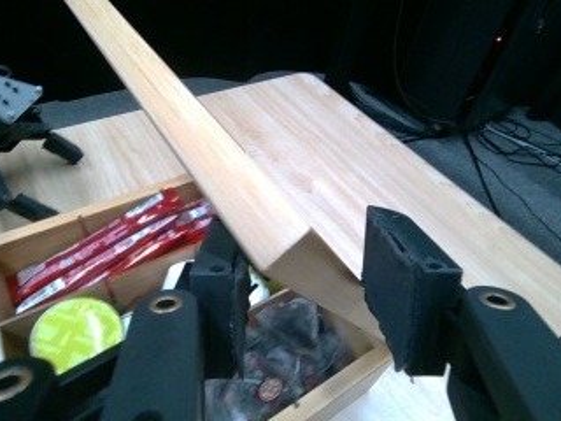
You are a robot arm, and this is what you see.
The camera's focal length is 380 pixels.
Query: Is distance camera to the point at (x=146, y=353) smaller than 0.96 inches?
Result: no
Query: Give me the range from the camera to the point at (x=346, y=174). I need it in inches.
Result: 19.1
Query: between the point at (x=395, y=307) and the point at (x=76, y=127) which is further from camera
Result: point at (x=76, y=127)
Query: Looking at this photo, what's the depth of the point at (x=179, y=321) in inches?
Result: 2.5
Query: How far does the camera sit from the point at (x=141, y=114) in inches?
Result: 20.5
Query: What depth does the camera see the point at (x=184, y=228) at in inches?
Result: 12.4
